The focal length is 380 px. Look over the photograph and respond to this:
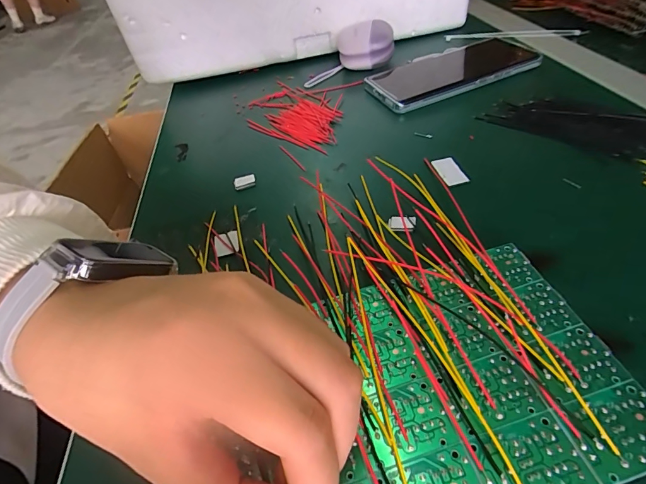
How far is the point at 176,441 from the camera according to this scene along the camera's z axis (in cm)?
11.6

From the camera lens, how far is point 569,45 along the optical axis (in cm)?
36.8

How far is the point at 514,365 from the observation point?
5.83 inches

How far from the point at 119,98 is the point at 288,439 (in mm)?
2751

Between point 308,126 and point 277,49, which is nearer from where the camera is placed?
point 308,126

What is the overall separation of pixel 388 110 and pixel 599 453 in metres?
0.283

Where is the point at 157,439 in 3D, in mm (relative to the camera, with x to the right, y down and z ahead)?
(-48, 58, 115)

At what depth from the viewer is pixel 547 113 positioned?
0.284 m

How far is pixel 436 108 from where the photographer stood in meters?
0.325

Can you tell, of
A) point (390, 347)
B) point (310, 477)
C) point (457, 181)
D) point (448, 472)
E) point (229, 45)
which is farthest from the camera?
point (229, 45)

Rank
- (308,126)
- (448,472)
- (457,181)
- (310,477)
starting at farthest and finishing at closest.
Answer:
(308,126) → (457,181) → (448,472) → (310,477)

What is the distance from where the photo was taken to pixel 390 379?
0.507 ft

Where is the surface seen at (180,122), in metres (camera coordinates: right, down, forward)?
(-0.164, -0.139, 0.438)

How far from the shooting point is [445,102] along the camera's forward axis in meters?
0.325

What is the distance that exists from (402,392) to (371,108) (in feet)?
0.885

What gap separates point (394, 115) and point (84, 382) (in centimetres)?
29.6

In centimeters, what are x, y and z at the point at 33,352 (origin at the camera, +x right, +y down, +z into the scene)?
(-9.2, 3.5, 12.6)

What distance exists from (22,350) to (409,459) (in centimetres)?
13.4

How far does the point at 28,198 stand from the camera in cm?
18.2

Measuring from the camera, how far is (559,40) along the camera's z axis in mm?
378

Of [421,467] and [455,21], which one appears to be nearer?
[421,467]

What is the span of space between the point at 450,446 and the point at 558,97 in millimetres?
292

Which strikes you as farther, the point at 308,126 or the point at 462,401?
the point at 308,126
